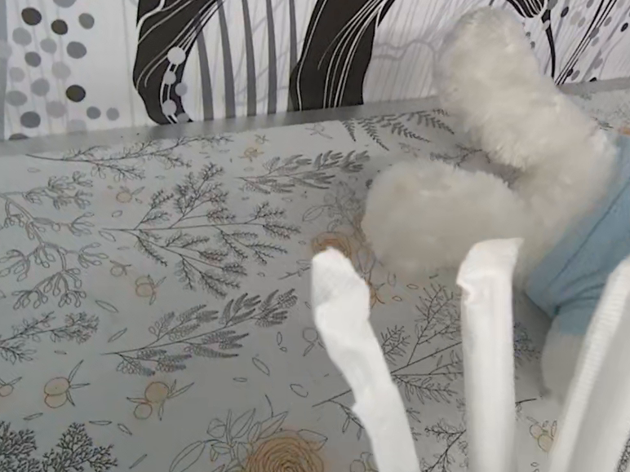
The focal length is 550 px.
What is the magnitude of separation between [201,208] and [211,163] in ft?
0.132

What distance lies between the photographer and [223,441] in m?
0.287

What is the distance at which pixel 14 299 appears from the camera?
310 millimetres

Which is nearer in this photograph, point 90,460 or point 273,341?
point 90,460

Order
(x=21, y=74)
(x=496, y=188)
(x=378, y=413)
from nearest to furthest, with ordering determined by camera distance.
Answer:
(x=378, y=413) < (x=496, y=188) < (x=21, y=74)

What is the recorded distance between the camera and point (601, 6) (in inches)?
21.36

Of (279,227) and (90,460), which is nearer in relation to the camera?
(90,460)

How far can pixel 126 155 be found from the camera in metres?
0.387

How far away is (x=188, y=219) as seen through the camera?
0.365 meters

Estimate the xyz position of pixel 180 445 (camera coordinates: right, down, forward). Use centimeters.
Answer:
(-6.5, 9.7, 28.1)

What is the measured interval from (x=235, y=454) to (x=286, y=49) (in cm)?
28.5

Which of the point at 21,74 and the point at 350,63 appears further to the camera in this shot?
the point at 350,63

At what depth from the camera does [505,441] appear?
0.376ft

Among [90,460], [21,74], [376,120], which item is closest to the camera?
[90,460]

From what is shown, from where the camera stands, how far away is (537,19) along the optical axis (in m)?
0.520

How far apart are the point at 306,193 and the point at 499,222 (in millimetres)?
137

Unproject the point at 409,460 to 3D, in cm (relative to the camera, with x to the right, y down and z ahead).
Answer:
(1.7, 3.8, 9.9)

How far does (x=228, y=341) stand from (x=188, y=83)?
20.0 cm

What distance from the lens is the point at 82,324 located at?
0.309 m

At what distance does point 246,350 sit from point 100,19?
8.80 inches

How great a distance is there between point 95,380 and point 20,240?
0.098 metres

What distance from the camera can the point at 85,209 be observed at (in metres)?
0.354

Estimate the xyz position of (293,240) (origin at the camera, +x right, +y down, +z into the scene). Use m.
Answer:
(-0.013, 0.002, 0.371)
